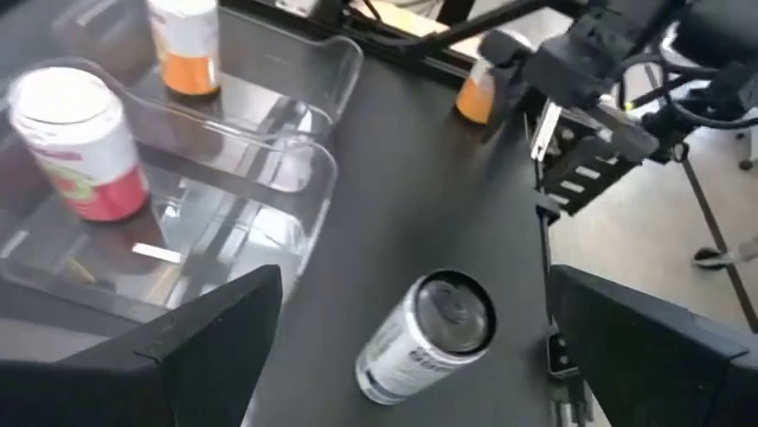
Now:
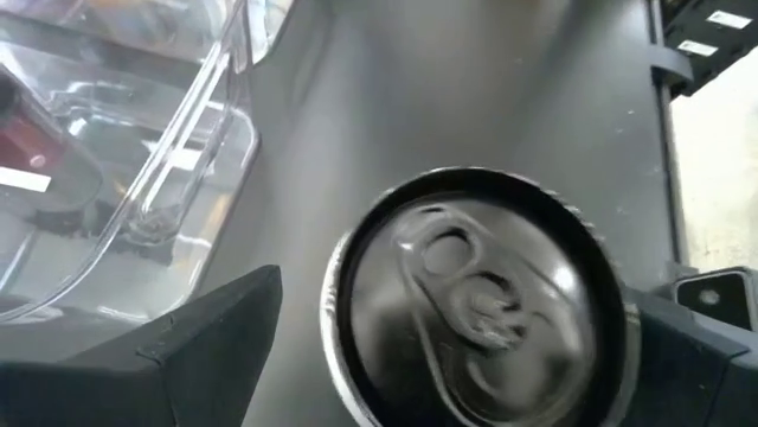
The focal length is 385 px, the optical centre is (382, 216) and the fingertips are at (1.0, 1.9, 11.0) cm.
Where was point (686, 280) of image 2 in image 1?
[551, 334]
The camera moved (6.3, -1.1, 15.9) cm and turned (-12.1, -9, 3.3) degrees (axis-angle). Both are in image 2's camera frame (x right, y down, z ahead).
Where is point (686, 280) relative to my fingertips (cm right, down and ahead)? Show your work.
In image 1: (551, 334)
Lens distortion: small
Corrected for the turn = (551, 334) rotated by (12.1, 9, -3.3) degrees = (625, 243)
Disparity in x = 625 − 686 = -61 px
Pixels from centre = 625 − 382 = 243 px
Depth = (focal length × move right − pixels from centre × move ahead) ÷ disparity = (385 × 6.3 − 243 × 15.9) ÷ (-61) = (2425.5 − 3863.7) ÷ (-61) = -1438.2 ÷ (-61) = 23.6 cm
Right of the camera ≈ 18.9 cm
Down from the camera ≈ 3.9 cm
From the fingertips = (right, down, depth) − fingertips = (18.9, 3.9, 23.6) − (1.0, 1.9, 11.0) = (17.9, 2.0, 12.6) cm
Between the fingers? no
